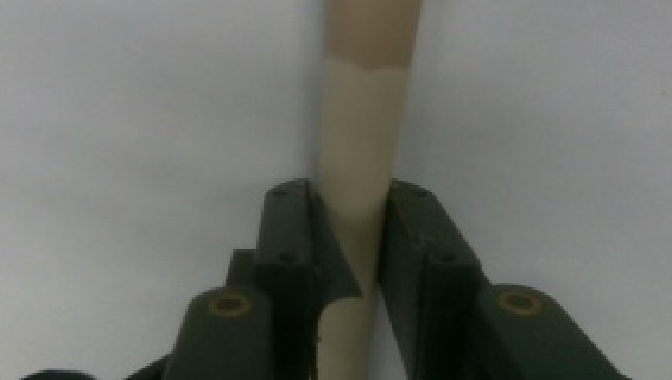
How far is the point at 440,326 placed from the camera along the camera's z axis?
3.04 inches

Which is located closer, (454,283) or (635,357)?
(454,283)

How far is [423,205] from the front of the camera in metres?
0.093

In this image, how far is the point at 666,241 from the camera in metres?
0.128

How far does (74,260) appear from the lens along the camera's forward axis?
126 millimetres

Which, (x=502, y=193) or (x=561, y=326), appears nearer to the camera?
(x=561, y=326)

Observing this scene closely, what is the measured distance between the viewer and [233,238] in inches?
4.92

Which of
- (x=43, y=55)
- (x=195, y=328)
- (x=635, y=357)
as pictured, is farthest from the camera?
(x=635, y=357)

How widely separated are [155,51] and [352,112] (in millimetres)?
52

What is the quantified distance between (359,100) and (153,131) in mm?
55

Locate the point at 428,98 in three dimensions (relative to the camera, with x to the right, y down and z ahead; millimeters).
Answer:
(21, -21, 119)

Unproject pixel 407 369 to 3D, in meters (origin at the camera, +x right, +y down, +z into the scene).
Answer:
(0.011, 0.029, 0.083)

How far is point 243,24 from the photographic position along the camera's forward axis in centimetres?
10.9

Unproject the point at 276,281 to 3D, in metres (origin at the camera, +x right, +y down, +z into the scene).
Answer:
(-0.009, 0.013, 0.074)

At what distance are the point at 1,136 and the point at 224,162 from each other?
5.4 centimetres

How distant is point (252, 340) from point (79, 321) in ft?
0.296

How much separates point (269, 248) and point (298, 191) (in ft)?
0.119

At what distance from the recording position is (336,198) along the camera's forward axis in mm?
93

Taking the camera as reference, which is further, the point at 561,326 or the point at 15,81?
the point at 15,81

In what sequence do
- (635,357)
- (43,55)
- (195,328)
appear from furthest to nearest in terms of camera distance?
(635,357)
(43,55)
(195,328)

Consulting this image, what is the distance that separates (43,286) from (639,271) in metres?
0.149

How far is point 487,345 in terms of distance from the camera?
0.068 m

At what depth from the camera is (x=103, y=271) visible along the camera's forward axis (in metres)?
0.127
